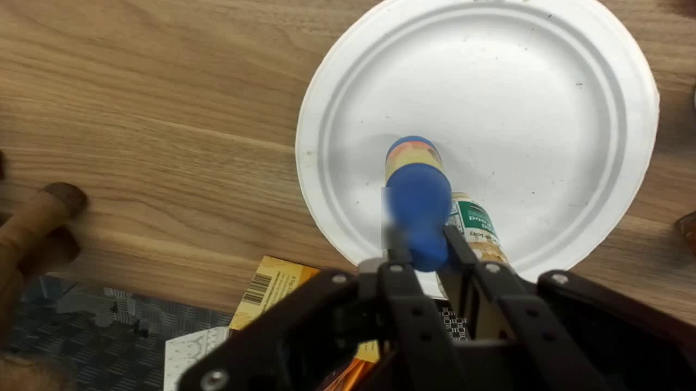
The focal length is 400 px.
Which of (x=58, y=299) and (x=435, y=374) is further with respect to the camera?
(x=58, y=299)

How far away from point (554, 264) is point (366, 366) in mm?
147

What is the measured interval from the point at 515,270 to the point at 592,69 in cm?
13.8

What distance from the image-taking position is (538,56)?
0.24m

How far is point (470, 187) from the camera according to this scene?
0.921 ft

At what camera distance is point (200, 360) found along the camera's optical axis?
0.09 metres

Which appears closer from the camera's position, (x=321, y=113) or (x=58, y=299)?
(x=321, y=113)

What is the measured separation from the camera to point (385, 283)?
4.69 inches

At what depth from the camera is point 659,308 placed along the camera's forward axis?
12.11 inches

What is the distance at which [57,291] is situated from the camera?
1.933ft

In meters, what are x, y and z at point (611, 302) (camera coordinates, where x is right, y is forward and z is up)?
(0.071, 0.109, -0.028)

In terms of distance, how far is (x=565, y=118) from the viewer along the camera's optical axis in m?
0.25

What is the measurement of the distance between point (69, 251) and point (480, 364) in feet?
1.18

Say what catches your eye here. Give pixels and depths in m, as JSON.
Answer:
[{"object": "slim blue bottle", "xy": [416, 187], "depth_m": 0.184}]

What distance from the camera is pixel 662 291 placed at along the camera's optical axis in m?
0.30

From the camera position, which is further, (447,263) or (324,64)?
(324,64)

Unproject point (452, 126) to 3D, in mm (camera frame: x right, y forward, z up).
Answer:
(68, 263, 47)

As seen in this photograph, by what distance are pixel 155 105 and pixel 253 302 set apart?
15.5 cm
